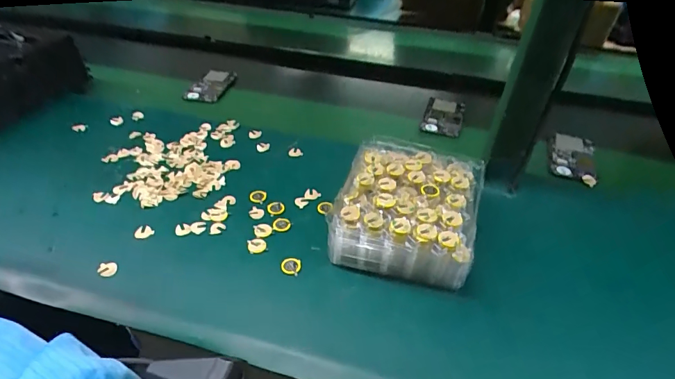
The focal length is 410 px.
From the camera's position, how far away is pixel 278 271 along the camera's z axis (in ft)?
1.43

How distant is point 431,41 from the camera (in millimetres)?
848

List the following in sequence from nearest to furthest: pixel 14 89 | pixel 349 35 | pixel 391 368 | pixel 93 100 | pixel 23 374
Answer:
pixel 23 374 → pixel 391 368 → pixel 14 89 → pixel 93 100 → pixel 349 35

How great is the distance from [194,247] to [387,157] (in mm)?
253

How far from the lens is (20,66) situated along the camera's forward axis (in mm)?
596

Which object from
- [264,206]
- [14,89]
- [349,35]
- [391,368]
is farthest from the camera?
[349,35]

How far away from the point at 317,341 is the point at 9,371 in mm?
226

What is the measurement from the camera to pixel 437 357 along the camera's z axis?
0.35 m

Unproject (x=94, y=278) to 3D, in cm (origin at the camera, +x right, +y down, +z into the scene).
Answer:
(-24.9, 9.1, 41.7)

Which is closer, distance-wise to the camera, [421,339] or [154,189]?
[421,339]

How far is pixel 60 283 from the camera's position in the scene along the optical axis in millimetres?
412

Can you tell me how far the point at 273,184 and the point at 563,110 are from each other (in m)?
0.50

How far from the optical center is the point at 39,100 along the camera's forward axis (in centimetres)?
60.4

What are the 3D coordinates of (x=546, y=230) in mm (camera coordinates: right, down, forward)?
(238, 47, 465)

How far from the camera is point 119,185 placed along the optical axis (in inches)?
20.36

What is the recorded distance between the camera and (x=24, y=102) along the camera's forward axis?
0.59 metres

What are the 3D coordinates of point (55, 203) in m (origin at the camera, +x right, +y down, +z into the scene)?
(-0.340, 0.017, 0.491)

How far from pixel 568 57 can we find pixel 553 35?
6.5cm

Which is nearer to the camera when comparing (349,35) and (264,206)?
(264,206)

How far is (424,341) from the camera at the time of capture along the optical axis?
1.198ft

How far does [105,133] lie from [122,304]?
0.33 meters

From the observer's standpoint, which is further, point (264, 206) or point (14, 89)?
point (14, 89)

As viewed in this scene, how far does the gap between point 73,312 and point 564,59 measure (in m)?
0.57
